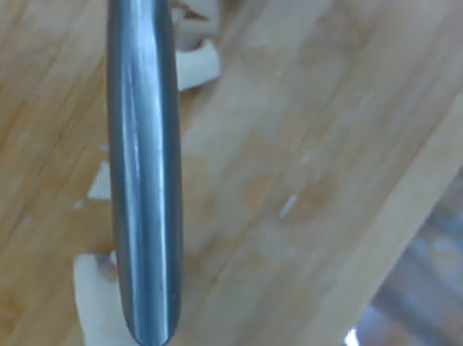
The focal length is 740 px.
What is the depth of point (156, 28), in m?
0.161
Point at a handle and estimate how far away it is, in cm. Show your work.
Position in the image: (140, 51)
Edge pixels: (111, 156), (180, 153)
Size in pixels = √((180 − 111)² + (156 − 153)²) = 69 px
Actual size ≈ 1.5 cm
Depth = focal length × actual size ÷ size in pixels = 740 × 1.5 ÷ 69 = 16.1 cm
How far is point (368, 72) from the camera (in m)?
0.289
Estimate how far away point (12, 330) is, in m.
0.308
